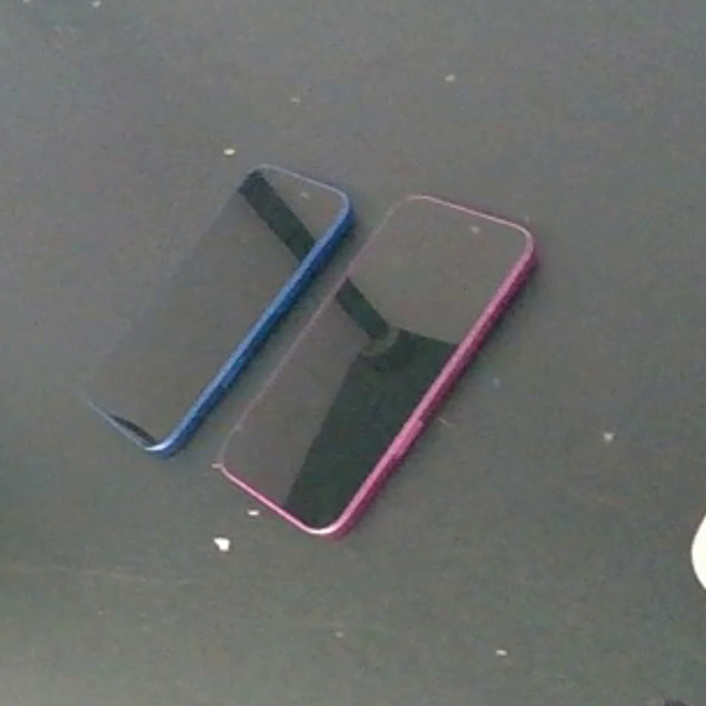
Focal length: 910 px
Judging from the image, how far is the phone near (434, 275) from the pink case near (522, 268)? (in millimetres) Roughly is fine. Answer in JSON. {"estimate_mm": 36}
What depth would a depth sensor at the camera report for the phone near (434, 275)? (in millimetres) Roughly is fine. Answer in JSON. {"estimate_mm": 367}
From end to end, how long is the phone near (434, 275)? (in millimetres) Roughly is fine. Answer in JSON. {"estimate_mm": 148}
